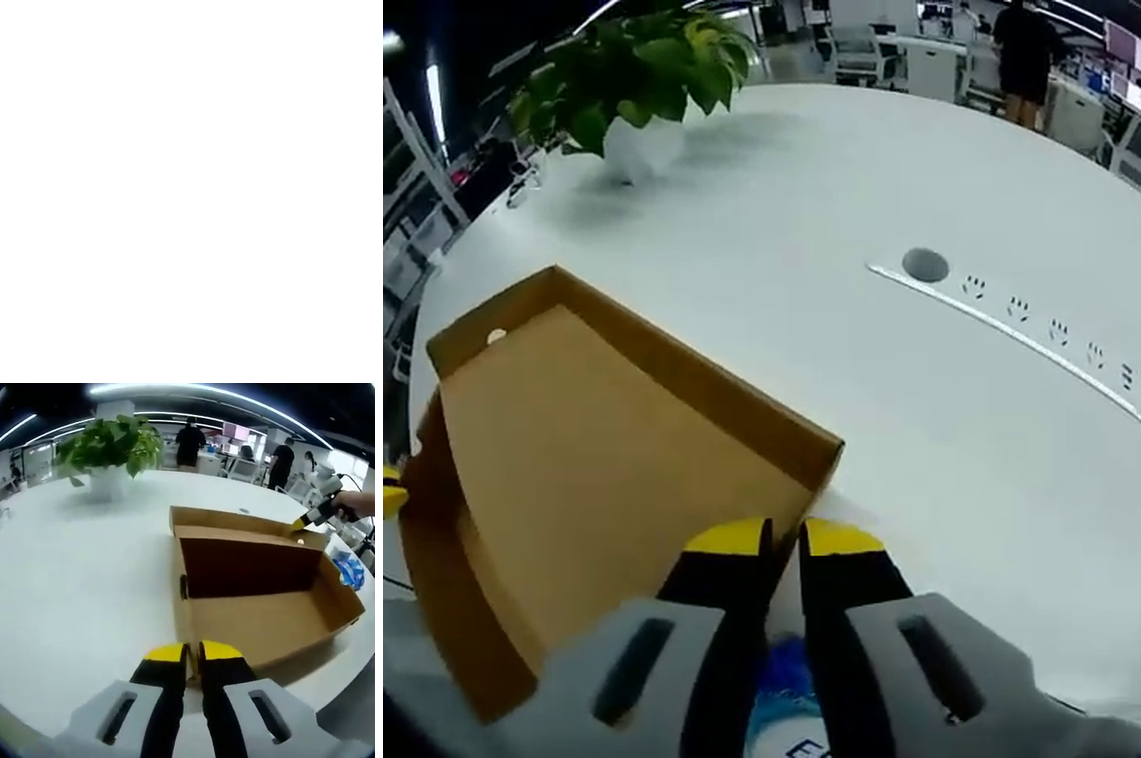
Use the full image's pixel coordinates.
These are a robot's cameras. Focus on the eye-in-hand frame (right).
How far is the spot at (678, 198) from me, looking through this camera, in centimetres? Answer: 38.0cm
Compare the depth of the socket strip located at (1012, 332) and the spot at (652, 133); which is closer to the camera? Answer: The socket strip located at (1012, 332)
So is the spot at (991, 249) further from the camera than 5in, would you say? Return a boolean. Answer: True
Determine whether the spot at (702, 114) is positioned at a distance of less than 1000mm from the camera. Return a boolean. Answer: True
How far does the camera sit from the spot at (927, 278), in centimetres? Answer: 23.5cm
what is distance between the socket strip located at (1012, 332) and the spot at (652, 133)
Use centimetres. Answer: 51.6cm
